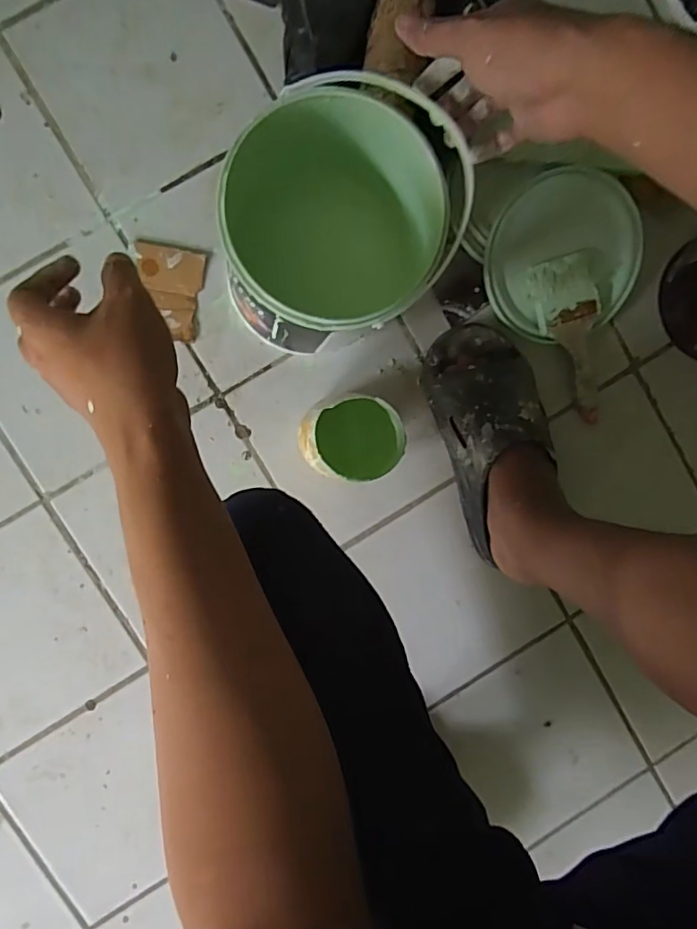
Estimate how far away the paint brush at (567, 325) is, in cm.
61.9
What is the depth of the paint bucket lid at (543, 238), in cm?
60.1
